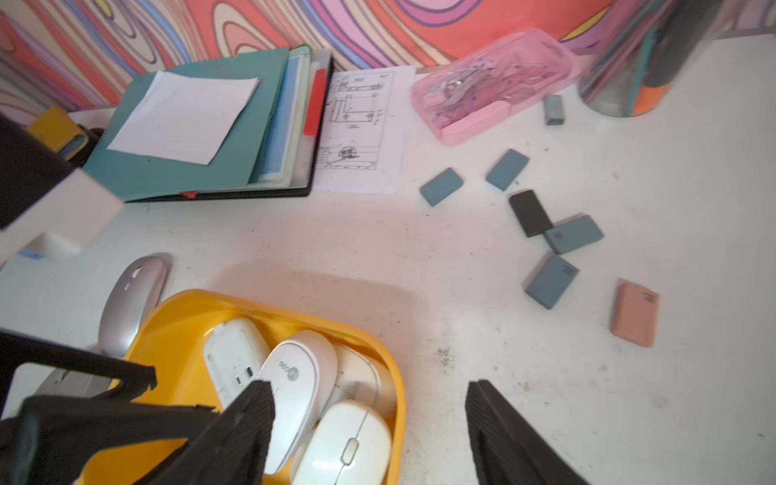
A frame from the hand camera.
**How far apart are the jaw tips and the silver mouse located at <134, 294> (inches)? Just the number.**
14.1

